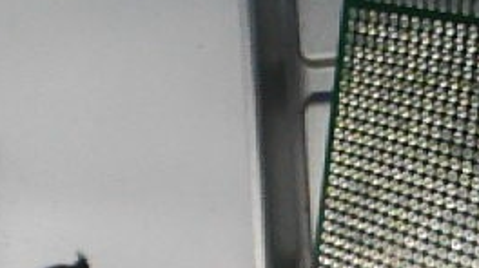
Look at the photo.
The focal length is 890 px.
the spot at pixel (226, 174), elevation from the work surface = 0.0 centimetres
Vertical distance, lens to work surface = 15.3 centimetres
